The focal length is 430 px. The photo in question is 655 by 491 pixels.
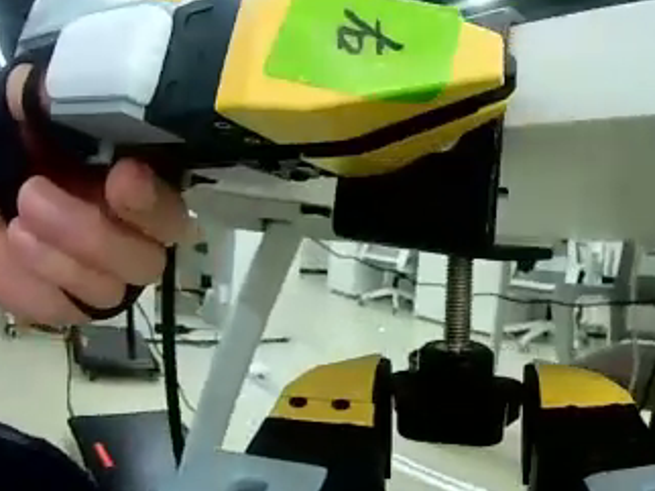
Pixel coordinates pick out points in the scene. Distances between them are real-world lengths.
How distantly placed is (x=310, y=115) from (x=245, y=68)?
0.045 ft

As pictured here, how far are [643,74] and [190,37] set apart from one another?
86 millimetres

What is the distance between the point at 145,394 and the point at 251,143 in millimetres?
1533

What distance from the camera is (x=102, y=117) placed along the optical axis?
0.08 meters

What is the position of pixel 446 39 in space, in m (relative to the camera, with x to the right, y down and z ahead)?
(0.018, -0.033, 0.061)

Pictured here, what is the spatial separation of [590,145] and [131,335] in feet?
6.19

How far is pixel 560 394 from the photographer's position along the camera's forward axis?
80 millimetres

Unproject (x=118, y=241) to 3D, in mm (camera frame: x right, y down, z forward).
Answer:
(-68, 2, 127)

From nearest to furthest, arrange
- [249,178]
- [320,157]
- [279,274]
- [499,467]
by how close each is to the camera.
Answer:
[320,157] < [249,178] < [279,274] < [499,467]

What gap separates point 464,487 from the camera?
1.04m

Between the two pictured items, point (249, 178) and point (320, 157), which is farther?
point (249, 178)

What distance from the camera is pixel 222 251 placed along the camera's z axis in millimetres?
2340

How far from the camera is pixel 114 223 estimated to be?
126mm

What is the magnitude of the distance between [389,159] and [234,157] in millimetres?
38

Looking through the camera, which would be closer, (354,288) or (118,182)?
(118,182)

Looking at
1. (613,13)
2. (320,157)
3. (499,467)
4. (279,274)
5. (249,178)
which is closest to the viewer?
(613,13)

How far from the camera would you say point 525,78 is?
0.250 ft

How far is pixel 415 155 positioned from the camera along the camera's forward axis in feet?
0.29

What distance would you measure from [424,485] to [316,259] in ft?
11.29

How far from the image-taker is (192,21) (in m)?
0.07

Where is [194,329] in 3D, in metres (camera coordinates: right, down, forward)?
(-0.743, 0.469, 2.251)

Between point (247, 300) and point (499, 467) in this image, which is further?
point (499, 467)

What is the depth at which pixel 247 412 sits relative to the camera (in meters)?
1.49
